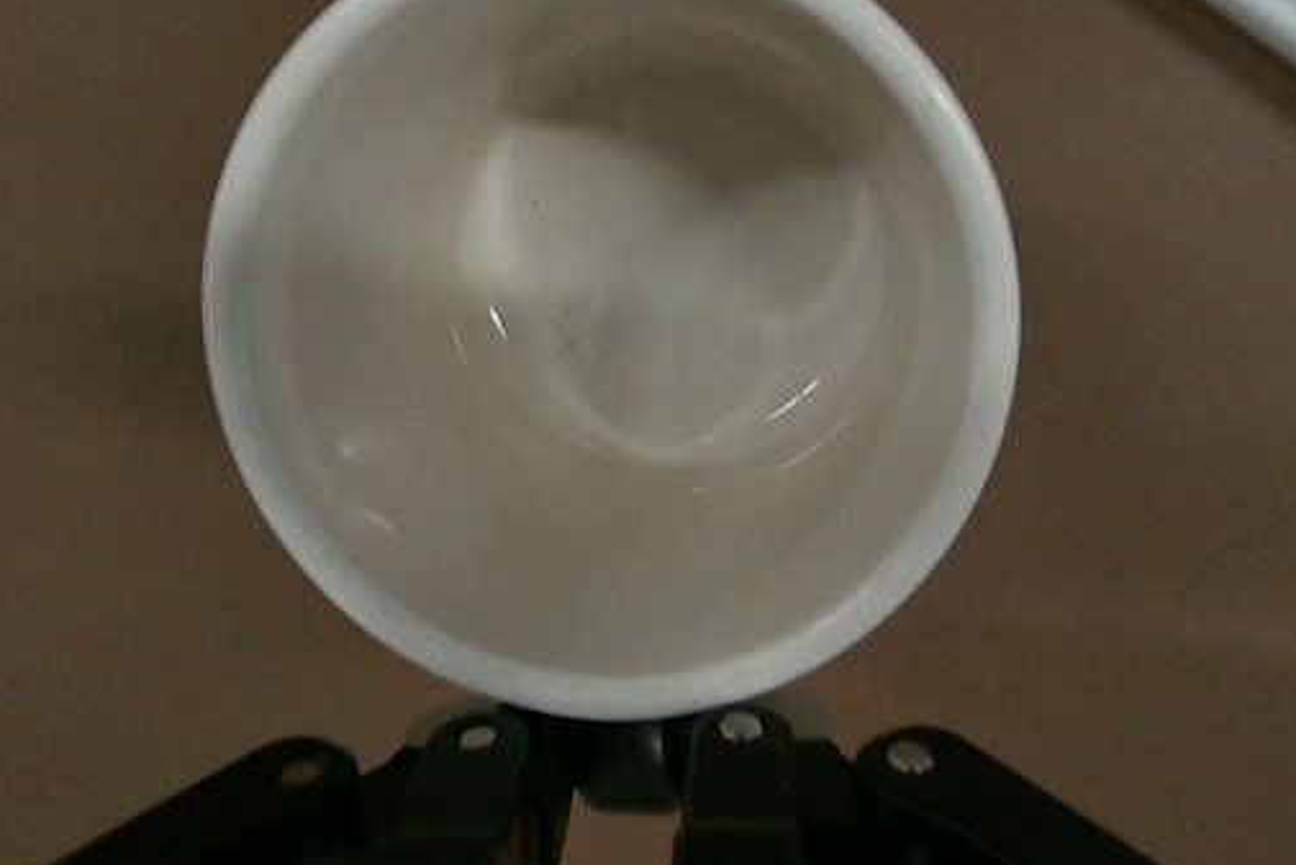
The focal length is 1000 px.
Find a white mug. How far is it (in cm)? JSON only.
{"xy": [609, 275], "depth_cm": 19.9}
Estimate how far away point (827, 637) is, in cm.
12.1
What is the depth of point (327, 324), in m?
0.147
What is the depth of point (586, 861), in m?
0.239
